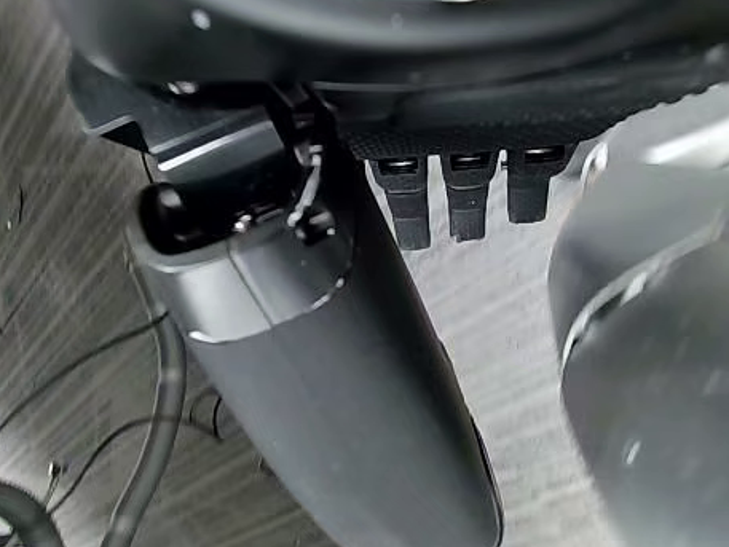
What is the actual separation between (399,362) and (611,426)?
110 millimetres

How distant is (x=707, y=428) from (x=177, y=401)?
76.5 centimetres

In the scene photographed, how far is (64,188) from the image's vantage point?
89.5 centimetres

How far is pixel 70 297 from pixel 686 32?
113.5 cm

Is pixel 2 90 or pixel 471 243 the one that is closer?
pixel 471 243

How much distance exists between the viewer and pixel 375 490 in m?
0.080

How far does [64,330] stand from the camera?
3.465 feet

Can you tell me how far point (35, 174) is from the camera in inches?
35.87

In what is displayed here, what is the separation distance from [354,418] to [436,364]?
1.7 cm

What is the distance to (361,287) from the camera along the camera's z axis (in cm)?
7.1

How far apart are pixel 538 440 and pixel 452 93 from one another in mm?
709

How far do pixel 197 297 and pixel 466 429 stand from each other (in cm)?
5.3

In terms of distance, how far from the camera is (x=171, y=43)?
52mm

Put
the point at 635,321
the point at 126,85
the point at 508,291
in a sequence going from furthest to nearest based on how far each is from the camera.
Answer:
the point at 508,291 > the point at 635,321 > the point at 126,85

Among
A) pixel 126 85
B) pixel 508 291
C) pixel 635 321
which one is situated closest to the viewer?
pixel 126 85

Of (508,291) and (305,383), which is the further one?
(508,291)

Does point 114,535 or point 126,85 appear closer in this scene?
point 126,85

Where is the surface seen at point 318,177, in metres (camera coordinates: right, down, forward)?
(-0.006, -0.013, 0.067)

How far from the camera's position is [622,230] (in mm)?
202

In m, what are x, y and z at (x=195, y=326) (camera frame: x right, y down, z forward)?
(-0.023, 0.007, 0.069)

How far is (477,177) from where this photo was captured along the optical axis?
5.16 inches

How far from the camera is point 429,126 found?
2.87 inches

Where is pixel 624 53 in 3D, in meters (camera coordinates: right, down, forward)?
(0.029, -0.024, 0.051)
